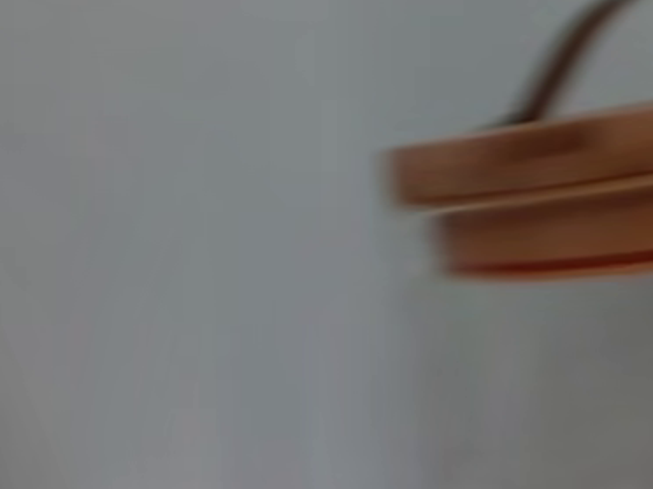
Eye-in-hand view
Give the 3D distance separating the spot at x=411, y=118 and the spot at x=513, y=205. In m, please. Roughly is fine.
0.29 m

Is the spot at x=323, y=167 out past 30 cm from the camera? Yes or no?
yes

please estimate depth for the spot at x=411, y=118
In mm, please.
526 mm

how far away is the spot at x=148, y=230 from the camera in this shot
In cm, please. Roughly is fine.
69 cm

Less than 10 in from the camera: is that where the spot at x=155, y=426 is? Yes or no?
no

